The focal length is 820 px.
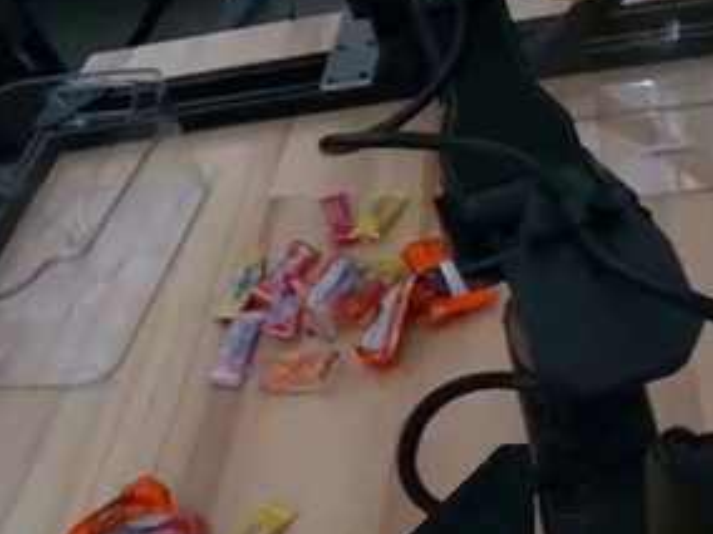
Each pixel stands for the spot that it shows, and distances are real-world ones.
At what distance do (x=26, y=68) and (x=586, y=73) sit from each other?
2.177m

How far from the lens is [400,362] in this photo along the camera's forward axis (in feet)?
1.776

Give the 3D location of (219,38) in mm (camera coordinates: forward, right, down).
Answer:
(932, -139, -242)

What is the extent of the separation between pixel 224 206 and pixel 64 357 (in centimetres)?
17.8

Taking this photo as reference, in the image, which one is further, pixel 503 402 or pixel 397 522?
pixel 503 402

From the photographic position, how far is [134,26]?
3082mm

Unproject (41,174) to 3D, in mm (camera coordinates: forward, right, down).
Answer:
(839, -289, -84)

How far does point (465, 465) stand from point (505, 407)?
4.5cm

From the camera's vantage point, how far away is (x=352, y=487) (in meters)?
0.484

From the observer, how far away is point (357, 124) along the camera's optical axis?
0.756 m

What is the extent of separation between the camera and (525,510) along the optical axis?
0.082m

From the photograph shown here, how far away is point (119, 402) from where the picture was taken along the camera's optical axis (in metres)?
0.597

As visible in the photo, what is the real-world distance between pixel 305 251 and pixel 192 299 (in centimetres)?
9.4

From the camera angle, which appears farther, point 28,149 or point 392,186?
point 28,149

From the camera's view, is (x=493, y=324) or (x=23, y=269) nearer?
(x=493, y=324)

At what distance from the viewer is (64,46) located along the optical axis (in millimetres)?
3125

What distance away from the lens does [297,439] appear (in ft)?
1.715

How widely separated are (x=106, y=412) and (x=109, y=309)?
0.341 feet

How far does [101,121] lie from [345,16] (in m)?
0.260

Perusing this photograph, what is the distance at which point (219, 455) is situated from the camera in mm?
534

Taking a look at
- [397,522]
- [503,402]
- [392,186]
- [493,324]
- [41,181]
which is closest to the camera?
[397,522]

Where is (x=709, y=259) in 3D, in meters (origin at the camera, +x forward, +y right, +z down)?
(0.519, 0.237, -0.006)

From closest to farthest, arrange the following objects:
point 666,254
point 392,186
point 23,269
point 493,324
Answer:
1. point 666,254
2. point 493,324
3. point 392,186
4. point 23,269
